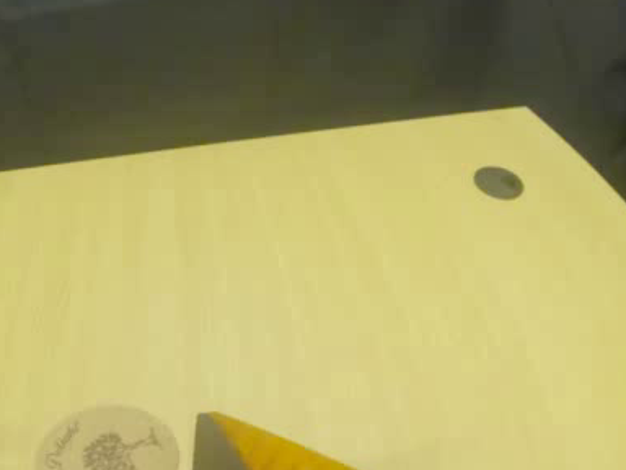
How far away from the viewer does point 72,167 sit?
About 21.2 inches.
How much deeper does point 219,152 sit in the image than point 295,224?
Depth difference is 3.6 inches.
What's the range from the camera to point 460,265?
Close to 17.6 inches.
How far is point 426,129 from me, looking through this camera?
Its depth is about 24.2 inches.
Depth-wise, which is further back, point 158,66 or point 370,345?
Point 158,66 is deeper.
